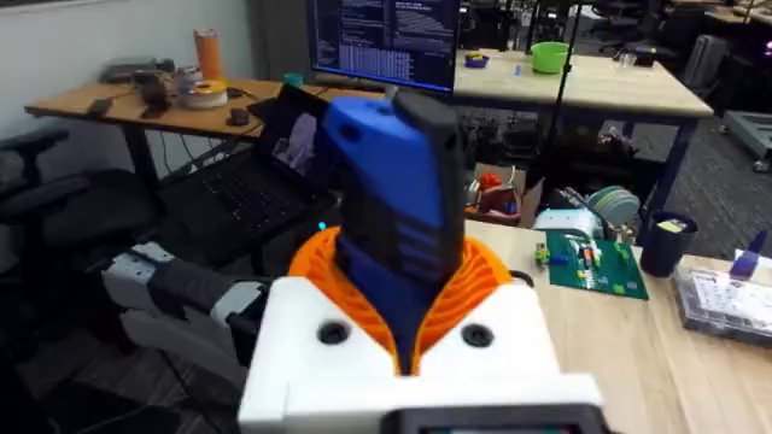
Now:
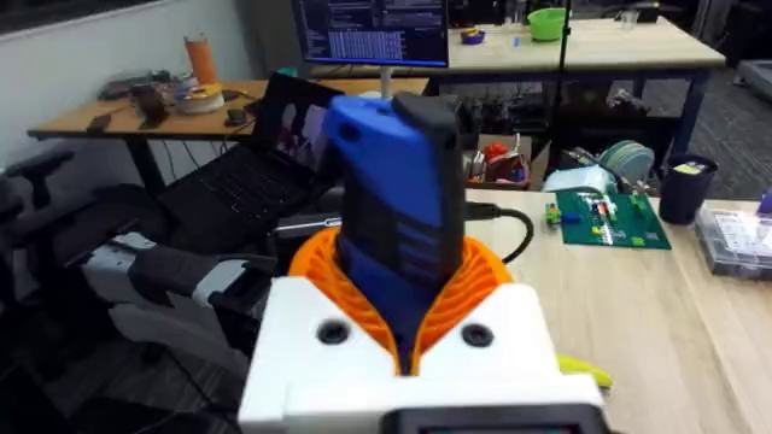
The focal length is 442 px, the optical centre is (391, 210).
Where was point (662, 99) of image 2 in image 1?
[649, 138]
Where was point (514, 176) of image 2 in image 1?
[506, 209]
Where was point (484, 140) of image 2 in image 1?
[480, 169]
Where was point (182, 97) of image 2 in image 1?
[186, 90]
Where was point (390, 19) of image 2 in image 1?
[401, 41]
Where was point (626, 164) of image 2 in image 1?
[613, 209]
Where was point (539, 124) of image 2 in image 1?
[531, 152]
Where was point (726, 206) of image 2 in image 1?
[702, 264]
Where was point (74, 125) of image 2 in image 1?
[73, 107]
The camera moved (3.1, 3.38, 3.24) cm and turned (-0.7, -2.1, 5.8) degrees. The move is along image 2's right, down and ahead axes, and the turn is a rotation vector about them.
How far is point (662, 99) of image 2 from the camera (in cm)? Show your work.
Same point in image 1: (649, 138)
Lens distortion: small
Without the rotation = (649, 138) rotated by (0.7, 2.1, -5.8) degrees = (663, 104)
Parallax in y = 104 − 99 = 5 px, too small to triangulate
Depth by eye ≈ 321.9 cm
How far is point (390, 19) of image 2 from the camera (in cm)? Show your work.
Same point in image 1: (401, 41)
Lens distortion: small
Without the rotation = (401, 41) rotated by (0.7, 2.1, -5.8) degrees = (400, 34)
Parallax in y = 34 − 19 = 15 px
Pixels from centre = 34 − 210 = -176 px
Depth = (focal length × move down − pixels from centre × move ahead) ÷ parallax = (442 × 3.38 − (-176) × 3.24) ÷ 15 = (1493.96 − (-570.24)) ÷ 15 = 2064.2 ÷ 15 = 137.6 cm
